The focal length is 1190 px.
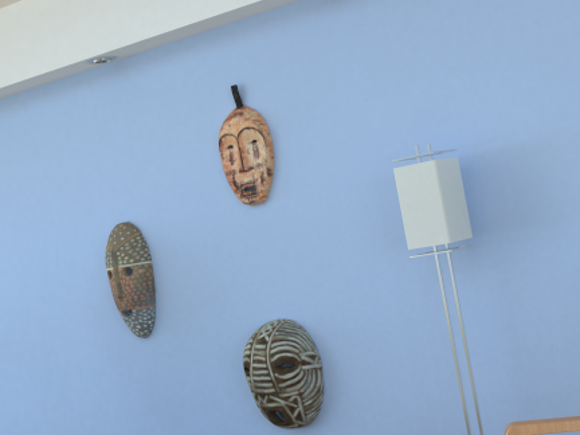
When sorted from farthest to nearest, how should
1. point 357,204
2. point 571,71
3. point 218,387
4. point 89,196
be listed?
point 89,196
point 218,387
point 357,204
point 571,71

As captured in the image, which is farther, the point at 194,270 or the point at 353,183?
the point at 194,270

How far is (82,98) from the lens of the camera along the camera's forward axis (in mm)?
5554

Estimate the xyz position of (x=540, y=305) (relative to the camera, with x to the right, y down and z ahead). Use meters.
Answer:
(0.91, 0.32, 4.30)

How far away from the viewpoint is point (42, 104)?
5.72 metres

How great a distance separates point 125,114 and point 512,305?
6.67 feet

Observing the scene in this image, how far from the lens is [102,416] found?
5688 millimetres

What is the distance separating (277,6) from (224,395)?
170 centimetres

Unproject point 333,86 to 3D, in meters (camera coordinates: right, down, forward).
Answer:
(0.17, -0.52, 4.73)

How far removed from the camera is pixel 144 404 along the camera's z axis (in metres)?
5.52

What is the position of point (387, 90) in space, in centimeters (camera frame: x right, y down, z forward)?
(38, -49, 459)

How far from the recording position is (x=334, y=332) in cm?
485

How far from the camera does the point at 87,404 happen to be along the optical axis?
574cm

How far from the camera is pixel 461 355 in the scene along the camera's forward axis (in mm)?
4517

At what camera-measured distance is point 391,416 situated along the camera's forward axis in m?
4.73

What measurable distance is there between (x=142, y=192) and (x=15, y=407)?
1460 mm

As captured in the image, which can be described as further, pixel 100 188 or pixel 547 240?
pixel 100 188

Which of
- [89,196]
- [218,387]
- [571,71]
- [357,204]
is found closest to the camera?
[571,71]

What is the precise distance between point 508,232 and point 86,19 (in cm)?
210

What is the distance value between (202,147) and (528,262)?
1577 millimetres

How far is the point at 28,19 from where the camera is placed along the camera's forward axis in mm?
5422

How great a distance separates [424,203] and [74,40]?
74.7 inches

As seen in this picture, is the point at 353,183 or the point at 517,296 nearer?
the point at 517,296
